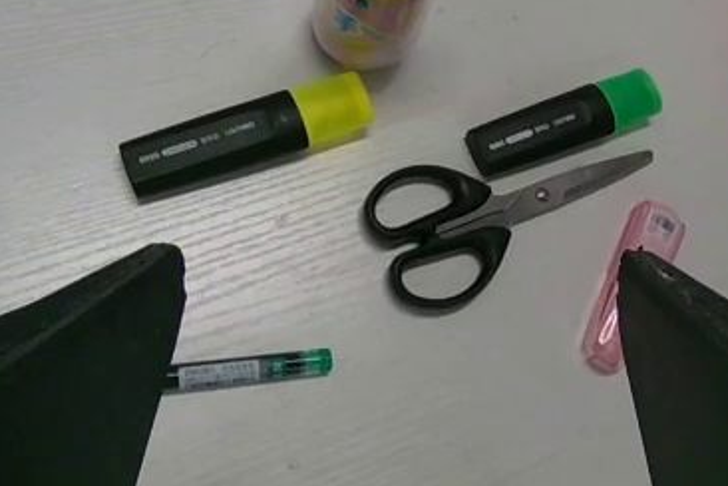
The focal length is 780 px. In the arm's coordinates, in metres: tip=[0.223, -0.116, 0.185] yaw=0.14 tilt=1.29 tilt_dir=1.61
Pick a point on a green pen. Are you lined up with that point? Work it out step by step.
Green pen: at (225, 373)
Going straight down, the gripper lands at: (265, 377)
Gap right in the picture ~ -0.015 m
Gap up in the picture ~ 0.000 m
Picture right, in the arm's axes = (cos(yaw), sin(yaw)) = (cos(0.14), sin(0.14)) = (0.990, 0.140)
Picture up, in the arm's axes = (-sin(yaw), cos(yaw)) = (-0.140, 0.990)
Move = gap right * picture right + gap up * picture up = -0.015 * (0.990, 0.140) + 0.000 * (-0.140, 0.990) = (-0.015, -0.002) m
Target = tip + move = (0.223, -0.116) + (-0.015, -0.002) = (0.208, -0.118) m
Distance to move = sqrt((-0.015)**2 + (-0.002)**2) = 0.015 m
Lined up (within 0.02 m)? 0.015 < 0.02, so yes
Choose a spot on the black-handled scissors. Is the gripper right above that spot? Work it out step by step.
Black-handled scissors: at (468, 228)
Going straight down, the gripper lands at: (265, 377)
Gap right in the picture ~ 0.084 m
Gap up in the picture ~ 0.070 m
Picture right, in the arm's axes = (cos(yaw), sin(yaw)) = (cos(0.14), sin(0.14)) = (0.990, 0.140)
Picture up, in the arm's axes = (-sin(yaw), cos(yaw)) = (-0.140, 0.990)
Move = gap right * picture right + gap up * picture up = 0.084 * (0.990, 0.140) + 0.070 * (-0.140, 0.990) = (0.073, 0.081) m
Target = tip + move = (0.223, -0.116) + (0.073, 0.081) = (0.296, -0.035) m
Distance to move = sqrt(0.073**2 + 0.081**2) = 0.109 m
Lined up (within 0.02 m)? 0.109 >= 0.02, so no
